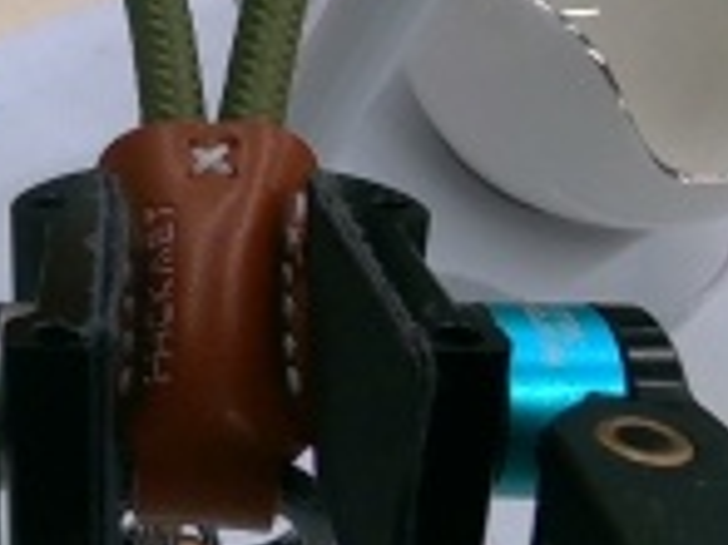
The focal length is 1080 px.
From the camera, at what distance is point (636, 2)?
382 millimetres

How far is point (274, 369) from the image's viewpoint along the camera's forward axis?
0.311 feet

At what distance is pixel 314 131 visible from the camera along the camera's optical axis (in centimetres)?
23.9

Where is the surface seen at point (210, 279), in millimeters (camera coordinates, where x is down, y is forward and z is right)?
(1, 95, -14)

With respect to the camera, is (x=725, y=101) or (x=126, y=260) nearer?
(x=126, y=260)

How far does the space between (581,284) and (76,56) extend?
173 millimetres

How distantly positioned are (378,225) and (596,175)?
0.234 metres

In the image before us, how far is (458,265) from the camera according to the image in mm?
336

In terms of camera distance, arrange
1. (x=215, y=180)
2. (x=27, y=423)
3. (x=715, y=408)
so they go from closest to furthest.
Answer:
(x=27, y=423) → (x=215, y=180) → (x=715, y=408)

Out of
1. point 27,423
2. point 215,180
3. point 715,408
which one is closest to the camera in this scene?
point 27,423

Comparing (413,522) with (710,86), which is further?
(710,86)

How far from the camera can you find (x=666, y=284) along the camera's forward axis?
1.215 feet

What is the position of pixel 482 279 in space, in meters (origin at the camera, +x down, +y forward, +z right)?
(0.002, 0.338, 0.033)

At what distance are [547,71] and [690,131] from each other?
0.097m

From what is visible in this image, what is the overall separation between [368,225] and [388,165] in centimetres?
25.5

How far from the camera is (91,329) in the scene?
0.250 ft

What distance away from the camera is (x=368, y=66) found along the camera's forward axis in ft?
0.738

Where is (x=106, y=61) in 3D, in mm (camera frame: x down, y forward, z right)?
(-69, 341, -83)

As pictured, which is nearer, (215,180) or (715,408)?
(215,180)

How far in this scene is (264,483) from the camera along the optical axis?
0.091 meters

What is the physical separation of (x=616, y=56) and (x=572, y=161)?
0.084m

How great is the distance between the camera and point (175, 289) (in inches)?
3.71
